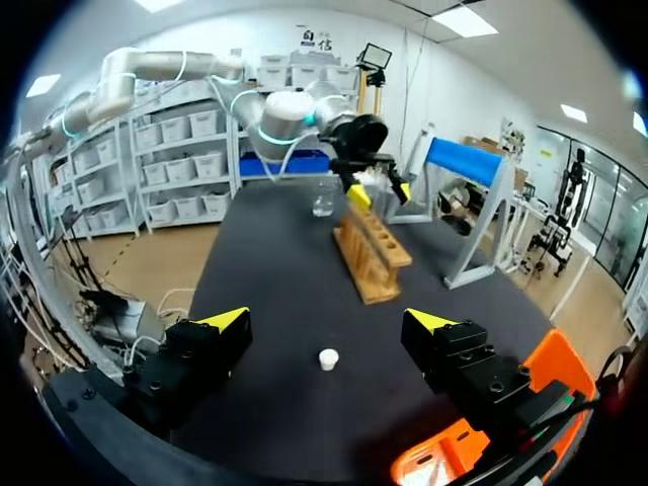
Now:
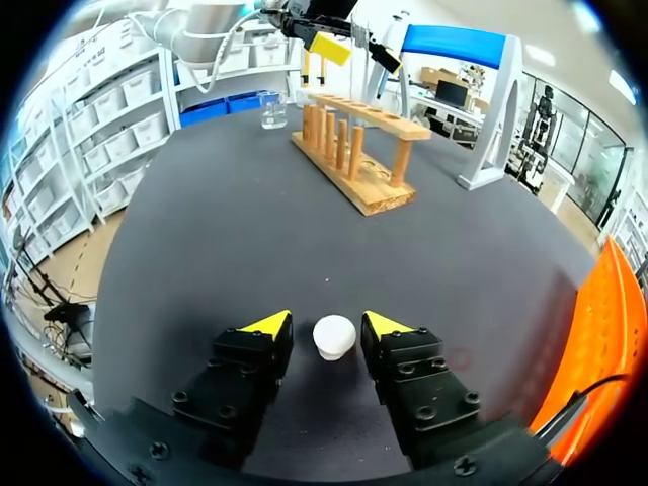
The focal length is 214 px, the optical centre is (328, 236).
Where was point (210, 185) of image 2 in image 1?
[273, 262]
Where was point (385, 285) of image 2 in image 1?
[361, 344]
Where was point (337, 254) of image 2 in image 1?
[341, 324]
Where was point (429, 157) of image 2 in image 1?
[430, 256]
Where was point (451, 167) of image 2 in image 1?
[444, 266]
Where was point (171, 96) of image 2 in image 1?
[234, 140]
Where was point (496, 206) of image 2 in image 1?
[468, 301]
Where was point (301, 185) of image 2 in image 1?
[332, 277]
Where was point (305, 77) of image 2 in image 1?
hidden
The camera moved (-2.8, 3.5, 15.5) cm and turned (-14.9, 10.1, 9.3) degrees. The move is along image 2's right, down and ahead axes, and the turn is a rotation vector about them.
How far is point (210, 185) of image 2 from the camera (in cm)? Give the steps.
Match in image 1: (273, 262)
Lens distortion: too large to triangulate
Depth ≈ 24.7 cm
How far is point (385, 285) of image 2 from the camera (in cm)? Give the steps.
Match in image 1: (361, 344)
Lens distortion: too large to triangulate
Depth ≈ 15.0 cm
